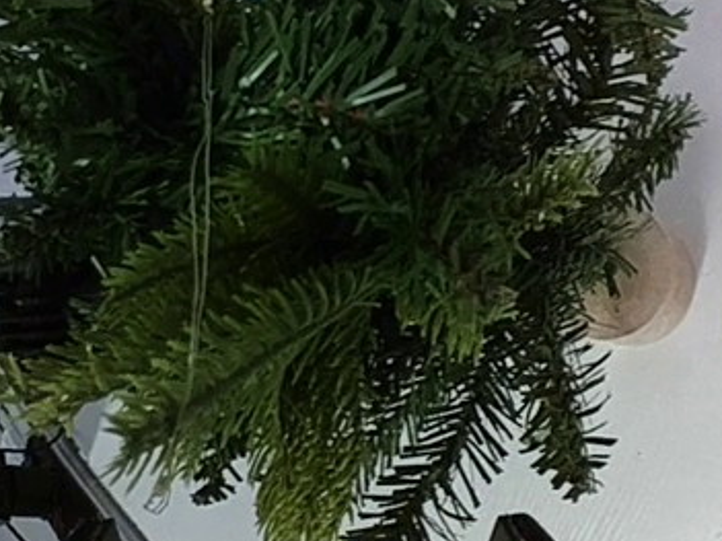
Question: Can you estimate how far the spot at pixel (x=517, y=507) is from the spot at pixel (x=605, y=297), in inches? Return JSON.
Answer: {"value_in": 5.8}

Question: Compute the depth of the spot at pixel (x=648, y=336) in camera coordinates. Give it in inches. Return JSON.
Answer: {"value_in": 14.9}

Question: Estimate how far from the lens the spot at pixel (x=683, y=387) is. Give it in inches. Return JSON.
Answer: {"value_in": 14.5}

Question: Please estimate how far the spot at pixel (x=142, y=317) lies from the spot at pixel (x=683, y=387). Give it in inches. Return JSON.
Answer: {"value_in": 13.1}

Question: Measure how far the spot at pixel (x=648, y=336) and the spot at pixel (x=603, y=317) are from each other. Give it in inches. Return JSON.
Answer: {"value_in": 1.6}

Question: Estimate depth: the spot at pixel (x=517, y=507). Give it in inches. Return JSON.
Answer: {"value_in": 16.6}

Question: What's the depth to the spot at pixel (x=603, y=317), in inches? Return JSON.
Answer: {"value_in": 14.3}

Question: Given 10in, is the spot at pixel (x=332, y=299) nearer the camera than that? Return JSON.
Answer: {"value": true}

